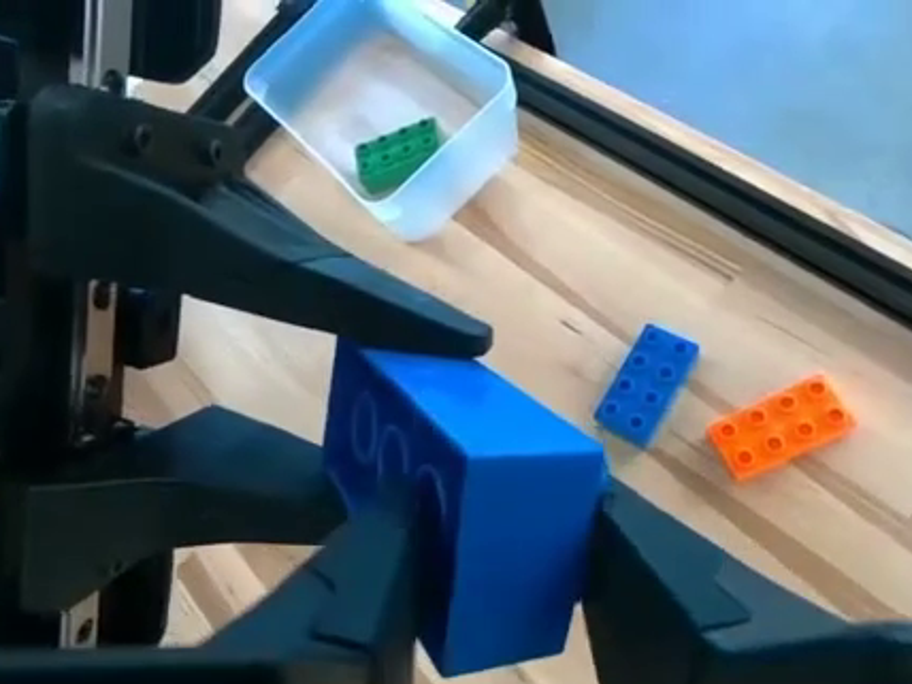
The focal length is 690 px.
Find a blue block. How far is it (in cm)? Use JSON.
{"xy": [659, 363], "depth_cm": 38.9}
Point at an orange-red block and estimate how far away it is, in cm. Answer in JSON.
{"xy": [778, 429], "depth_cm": 36.5}
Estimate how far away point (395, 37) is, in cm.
55.3
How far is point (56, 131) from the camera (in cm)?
11.8
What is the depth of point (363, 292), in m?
0.118
